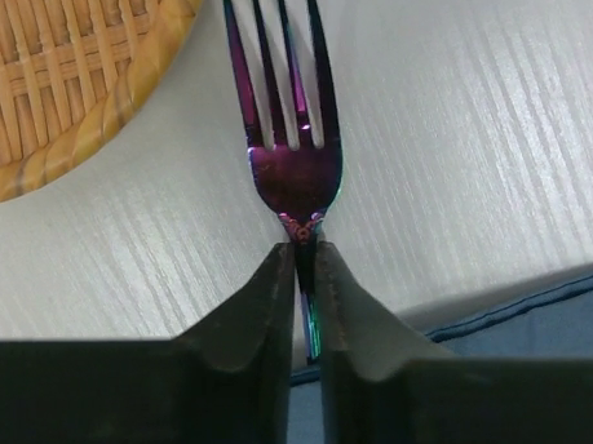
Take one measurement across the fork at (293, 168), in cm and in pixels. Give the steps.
True span ≈ 2.4 cm
Edges: (253, 175), (341, 160)
Apparent span = sqrt((341 - 253)^2 + (175 - 160)^2) = 89 px
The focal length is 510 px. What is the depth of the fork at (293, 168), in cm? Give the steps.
Distance = focal length * true span / apparent span = 510 * 2.4 / 89 = 13.8 cm
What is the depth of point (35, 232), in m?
0.151
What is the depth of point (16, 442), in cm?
3.0
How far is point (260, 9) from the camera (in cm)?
13.0
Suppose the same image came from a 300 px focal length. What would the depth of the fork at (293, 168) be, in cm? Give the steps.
Distance = focal length * true span / apparent span = 300 * 2.4 / 89 = 8.1 cm
